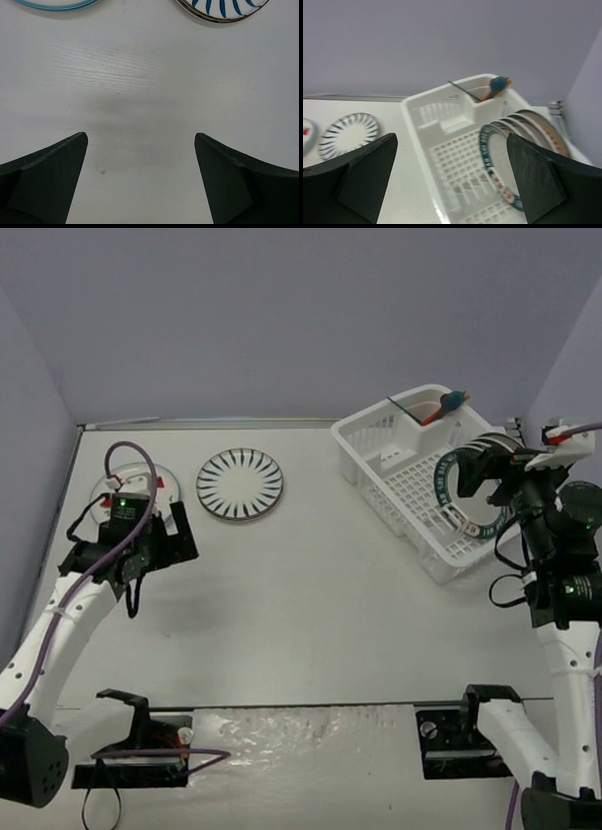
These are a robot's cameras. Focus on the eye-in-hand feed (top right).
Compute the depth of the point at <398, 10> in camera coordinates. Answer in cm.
Approx. 51.2 cm
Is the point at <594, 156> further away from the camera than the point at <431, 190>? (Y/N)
Y
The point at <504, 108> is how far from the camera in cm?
Approx. 56.7 cm
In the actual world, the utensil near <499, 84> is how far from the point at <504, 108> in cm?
Approx. 9.2 cm
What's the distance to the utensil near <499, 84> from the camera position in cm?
Approx. 50.8 cm
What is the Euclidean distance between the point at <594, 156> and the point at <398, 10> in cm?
Approx. 67.7 cm
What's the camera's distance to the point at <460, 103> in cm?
Approx. 61.2 cm
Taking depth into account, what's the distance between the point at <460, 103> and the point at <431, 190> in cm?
Approx. 32.1 cm
